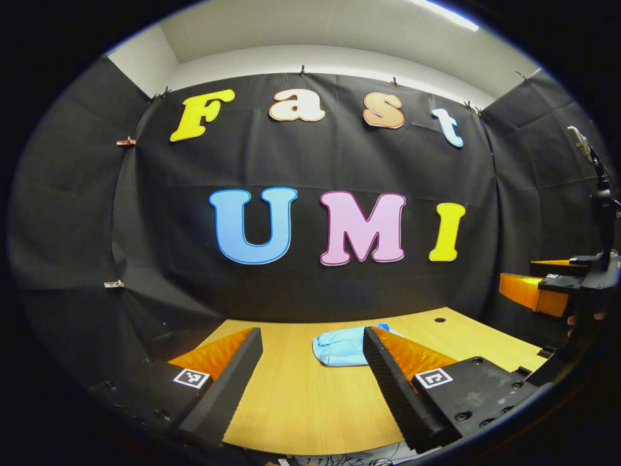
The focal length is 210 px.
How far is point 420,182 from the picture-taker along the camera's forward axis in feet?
2.500

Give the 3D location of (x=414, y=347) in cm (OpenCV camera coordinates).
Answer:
(6.4, 8.1, 10.0)

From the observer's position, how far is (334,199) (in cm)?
76.4

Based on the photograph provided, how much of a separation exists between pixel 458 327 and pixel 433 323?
131 mm

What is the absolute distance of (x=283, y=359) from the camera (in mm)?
539

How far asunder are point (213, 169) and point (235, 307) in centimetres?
64.4

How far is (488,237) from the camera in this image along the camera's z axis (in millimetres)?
769

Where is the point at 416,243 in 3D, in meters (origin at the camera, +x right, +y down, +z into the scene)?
(0.440, 0.049, 0.788)

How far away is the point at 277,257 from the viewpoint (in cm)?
76.3

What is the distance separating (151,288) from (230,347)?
34.32 inches

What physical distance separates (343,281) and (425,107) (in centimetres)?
103.2

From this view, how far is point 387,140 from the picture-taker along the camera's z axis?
29.40 inches

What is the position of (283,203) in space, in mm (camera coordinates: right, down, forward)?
(-98, -122, 753)

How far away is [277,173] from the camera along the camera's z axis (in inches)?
29.46

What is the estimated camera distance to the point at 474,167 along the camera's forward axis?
0.742m

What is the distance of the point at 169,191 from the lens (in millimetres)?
714

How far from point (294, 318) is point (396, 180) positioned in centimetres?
76.9

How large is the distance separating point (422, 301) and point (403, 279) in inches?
7.48
